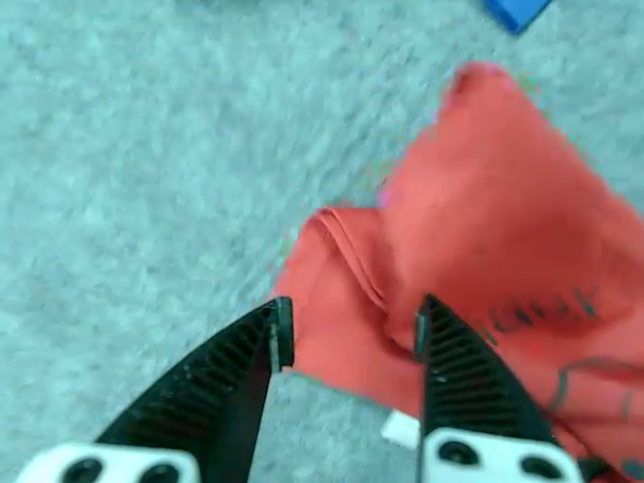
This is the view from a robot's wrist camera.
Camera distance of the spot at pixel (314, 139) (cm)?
19.0 cm
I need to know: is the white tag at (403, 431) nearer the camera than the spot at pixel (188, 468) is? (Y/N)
N
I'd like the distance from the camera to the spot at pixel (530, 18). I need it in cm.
19.6 cm
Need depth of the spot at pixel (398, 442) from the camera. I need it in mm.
197 mm
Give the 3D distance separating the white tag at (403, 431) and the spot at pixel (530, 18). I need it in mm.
180 mm
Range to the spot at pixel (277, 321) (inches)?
4.9 in
